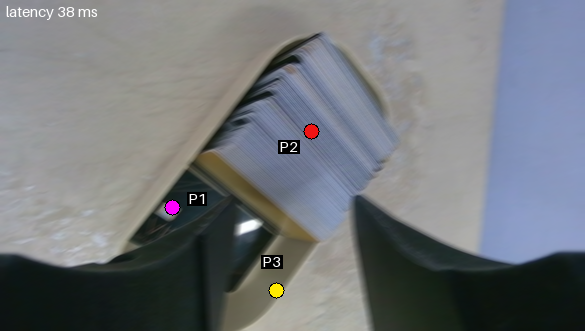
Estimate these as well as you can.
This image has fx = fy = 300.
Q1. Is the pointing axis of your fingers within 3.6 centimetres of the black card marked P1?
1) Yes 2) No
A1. 2

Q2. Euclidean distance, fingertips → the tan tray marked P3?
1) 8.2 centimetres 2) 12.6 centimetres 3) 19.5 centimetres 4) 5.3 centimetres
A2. 1

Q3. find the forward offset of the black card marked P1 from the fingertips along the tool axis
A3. 1.7 centimetres.

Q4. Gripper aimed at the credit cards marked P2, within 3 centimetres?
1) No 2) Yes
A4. 2

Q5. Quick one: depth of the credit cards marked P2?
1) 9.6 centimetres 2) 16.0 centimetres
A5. 2

